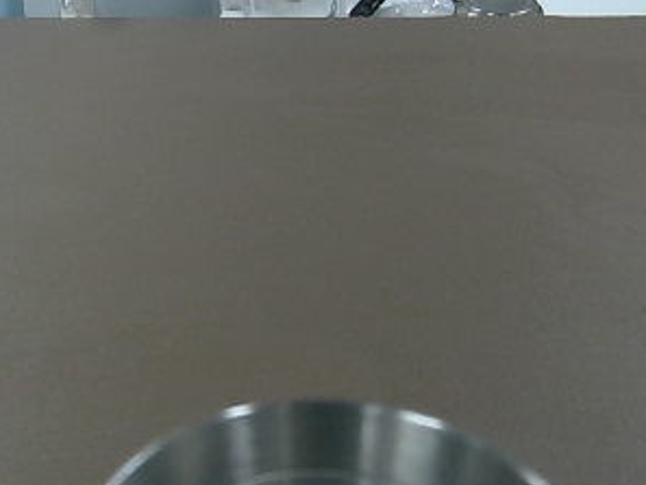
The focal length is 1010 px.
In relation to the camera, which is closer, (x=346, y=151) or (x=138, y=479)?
(x=138, y=479)

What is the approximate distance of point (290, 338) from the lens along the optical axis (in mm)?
309

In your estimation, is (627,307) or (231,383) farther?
(627,307)

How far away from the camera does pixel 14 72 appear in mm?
460

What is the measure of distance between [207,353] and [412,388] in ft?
0.201

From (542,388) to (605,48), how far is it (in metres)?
0.240

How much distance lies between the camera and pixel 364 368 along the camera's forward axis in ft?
0.980

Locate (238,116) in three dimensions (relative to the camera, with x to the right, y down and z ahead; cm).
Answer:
(-3.6, -5.3, 42.7)

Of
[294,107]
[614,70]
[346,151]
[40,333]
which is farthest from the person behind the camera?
[614,70]

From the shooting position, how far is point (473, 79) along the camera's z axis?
457 mm

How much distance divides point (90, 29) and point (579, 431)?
1.078 feet

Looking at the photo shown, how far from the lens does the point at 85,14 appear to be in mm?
623

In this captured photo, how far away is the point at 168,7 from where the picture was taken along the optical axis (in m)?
0.544

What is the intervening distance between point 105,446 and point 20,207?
0.130 m

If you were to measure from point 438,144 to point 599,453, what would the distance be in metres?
0.167

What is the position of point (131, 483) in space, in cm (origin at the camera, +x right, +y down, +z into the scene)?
(-4.4, 5.6, 23.2)

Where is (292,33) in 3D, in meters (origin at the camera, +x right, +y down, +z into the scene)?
(-0.015, -0.102, 0.497)

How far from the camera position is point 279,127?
1.377 ft

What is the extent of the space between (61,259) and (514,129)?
0.628 ft

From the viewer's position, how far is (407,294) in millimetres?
329

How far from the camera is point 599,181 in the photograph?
0.387 meters

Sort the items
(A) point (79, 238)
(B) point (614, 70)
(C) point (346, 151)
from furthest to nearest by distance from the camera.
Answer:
(B) point (614, 70) > (C) point (346, 151) > (A) point (79, 238)

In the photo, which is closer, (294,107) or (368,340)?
(368,340)
